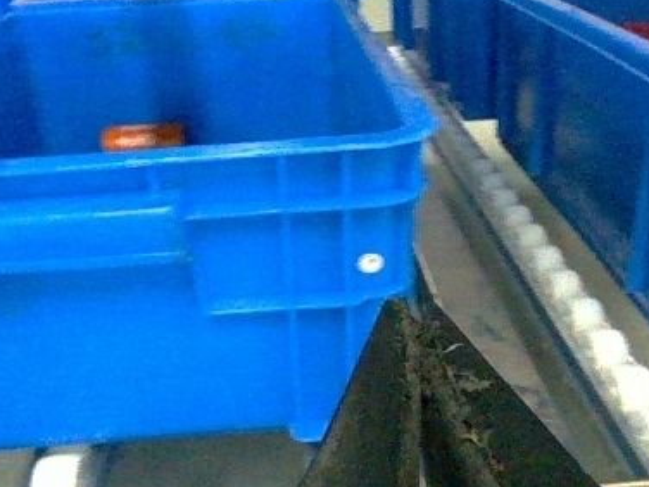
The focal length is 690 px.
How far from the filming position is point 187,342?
1.035 feet

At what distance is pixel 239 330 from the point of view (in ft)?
1.03

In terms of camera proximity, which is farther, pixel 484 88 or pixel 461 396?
pixel 484 88

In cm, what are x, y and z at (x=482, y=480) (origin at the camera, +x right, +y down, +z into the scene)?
(1.5, 2.3, 6.8)

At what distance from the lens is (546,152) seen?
620mm

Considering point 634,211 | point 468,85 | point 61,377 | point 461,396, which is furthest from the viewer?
point 468,85

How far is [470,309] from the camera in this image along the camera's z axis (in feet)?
1.43

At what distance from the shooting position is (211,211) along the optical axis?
28.0 centimetres

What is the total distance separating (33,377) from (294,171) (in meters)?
0.16

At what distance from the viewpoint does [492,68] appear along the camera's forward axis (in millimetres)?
740

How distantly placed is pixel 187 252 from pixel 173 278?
0.077ft

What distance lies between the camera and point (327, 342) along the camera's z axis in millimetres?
323

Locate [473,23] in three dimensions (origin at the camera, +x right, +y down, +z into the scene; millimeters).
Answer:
(164, -242, 749)

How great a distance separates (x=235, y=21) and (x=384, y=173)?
42.8cm

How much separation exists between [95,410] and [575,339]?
31.0 centimetres

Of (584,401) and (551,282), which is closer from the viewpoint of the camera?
(584,401)

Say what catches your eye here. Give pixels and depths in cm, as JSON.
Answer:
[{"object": "orange cap", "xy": [145, 135], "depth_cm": 65.6}, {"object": "container", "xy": [63, 244], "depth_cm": 27.2}]

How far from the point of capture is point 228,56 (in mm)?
673
